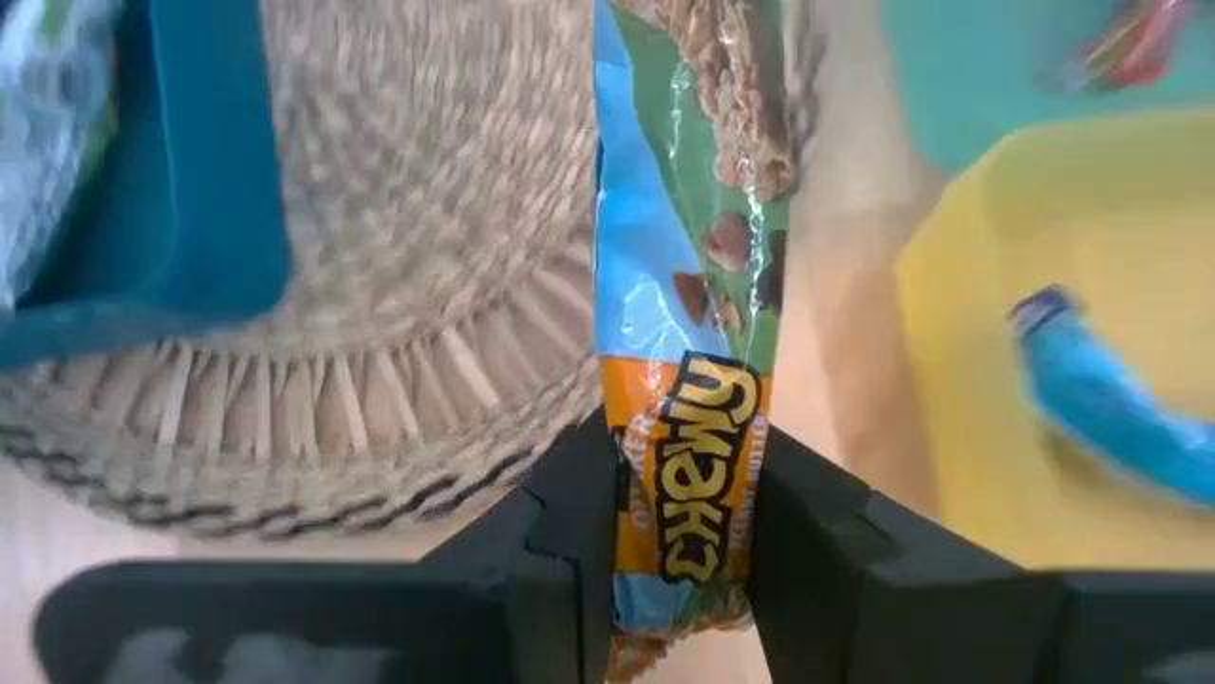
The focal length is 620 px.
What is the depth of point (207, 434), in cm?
21.3
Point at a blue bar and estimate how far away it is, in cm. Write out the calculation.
Position in the image: (1111, 411)
Edges: (1082, 443), (1138, 379)
Span in pixels = sqrt((1138 - 1082)^2 + (443 - 379)^2) = 85 px
Actual span ≈ 2.3 cm
Depth = focal length * actual span / span in pixels = 620 * 2.3 / 85 = 16.8 cm
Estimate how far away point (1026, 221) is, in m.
0.216
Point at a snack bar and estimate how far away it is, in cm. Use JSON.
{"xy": [686, 285], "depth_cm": 8.0}
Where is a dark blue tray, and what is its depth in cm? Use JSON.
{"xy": [179, 171], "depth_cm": 16.2}
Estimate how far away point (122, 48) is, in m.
0.219
